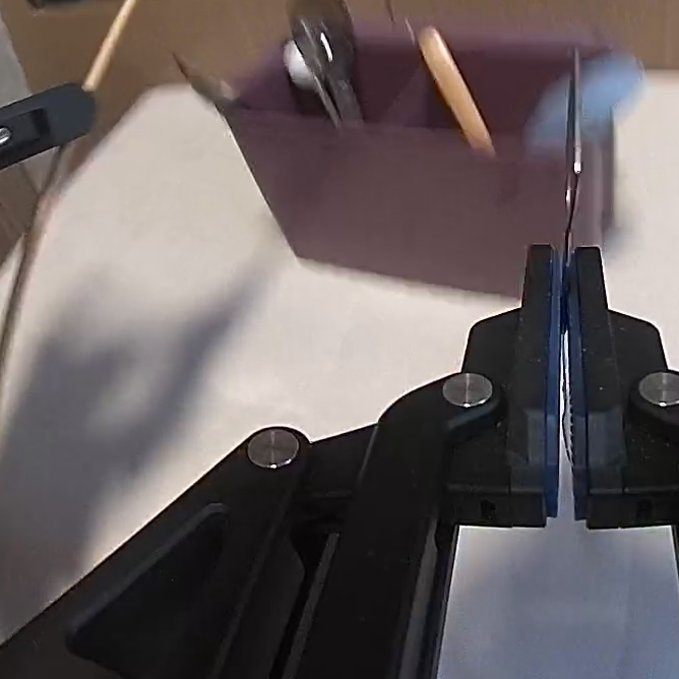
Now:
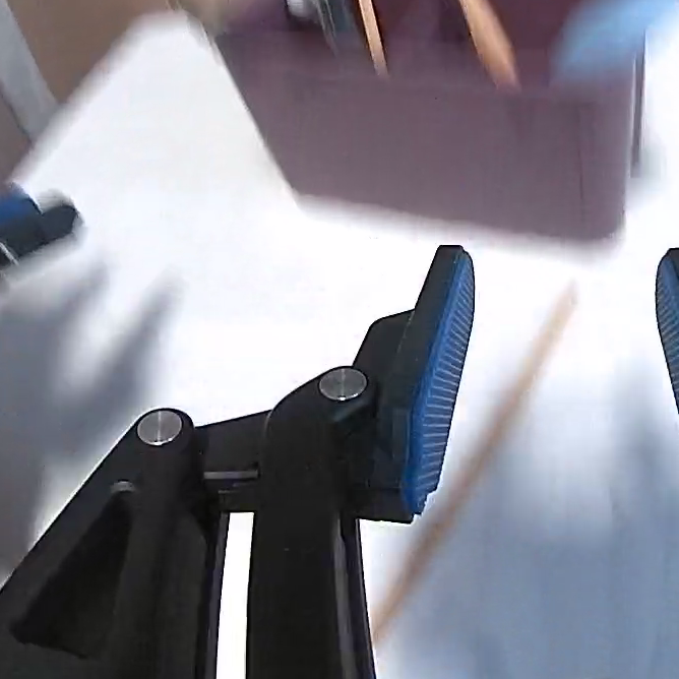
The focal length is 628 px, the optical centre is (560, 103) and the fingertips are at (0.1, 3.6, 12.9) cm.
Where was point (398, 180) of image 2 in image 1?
[393, 245]
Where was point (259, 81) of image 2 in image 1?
[264, 150]
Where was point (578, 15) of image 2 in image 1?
[551, 88]
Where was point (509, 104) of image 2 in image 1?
[496, 171]
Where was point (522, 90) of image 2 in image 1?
[501, 159]
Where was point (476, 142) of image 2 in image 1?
[464, 208]
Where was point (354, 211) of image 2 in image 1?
[352, 276]
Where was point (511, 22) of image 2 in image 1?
[485, 96]
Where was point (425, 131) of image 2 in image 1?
[417, 197]
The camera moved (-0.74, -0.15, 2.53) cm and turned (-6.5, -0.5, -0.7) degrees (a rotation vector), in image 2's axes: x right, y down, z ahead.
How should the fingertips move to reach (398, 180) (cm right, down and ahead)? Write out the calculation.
Match in image 1: (393, 245)
Lens distortion: too large to triangulate
Depth ≈ 26.6 cm
Right of the camera ≈ -7.1 cm
Down from the camera ≈ 3.3 cm
Offset = (right, down, depth) − fingertips = (-7.1, 3.3, 26.6) − (0.1, 3.6, 12.9) = (-7.2, -0.3, 13.7) cm
Is that point where the fingertips would close? no
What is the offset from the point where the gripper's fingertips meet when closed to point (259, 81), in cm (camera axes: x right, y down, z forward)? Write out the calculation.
Match in image 1: (264, 150)
Lens distortion: too large to triangulate
Depth ≈ 24.4 cm
Right of the camera ≈ -12.7 cm
Down from the camera ≈ -0.9 cm
Offset = (right, down, depth) − fingertips = (-12.7, -0.9, 24.4) − (0.1, 3.6, 12.9) = (-12.8, -4.5, 11.5) cm
Is that point where the fingertips would close? no
